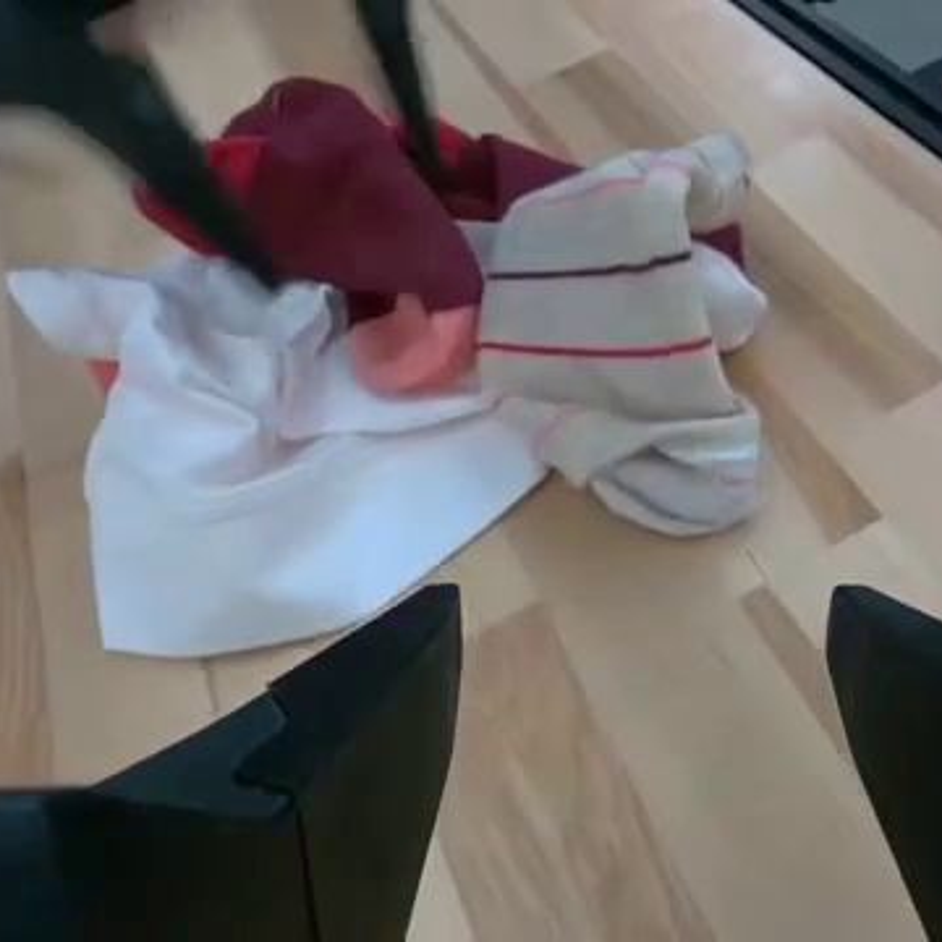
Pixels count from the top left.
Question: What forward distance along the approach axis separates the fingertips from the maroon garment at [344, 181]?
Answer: 14 centimetres.

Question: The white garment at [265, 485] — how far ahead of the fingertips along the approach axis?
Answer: 13 centimetres.

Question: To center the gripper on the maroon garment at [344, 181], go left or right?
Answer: Left.

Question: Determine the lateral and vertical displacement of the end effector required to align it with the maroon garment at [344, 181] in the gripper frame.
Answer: Left 7 centimetres; up 5 centimetres.

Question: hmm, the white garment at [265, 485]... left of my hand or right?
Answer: Left.

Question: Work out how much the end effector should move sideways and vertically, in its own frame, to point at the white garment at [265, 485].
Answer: Left 10 centimetres; down 3 centimetres.

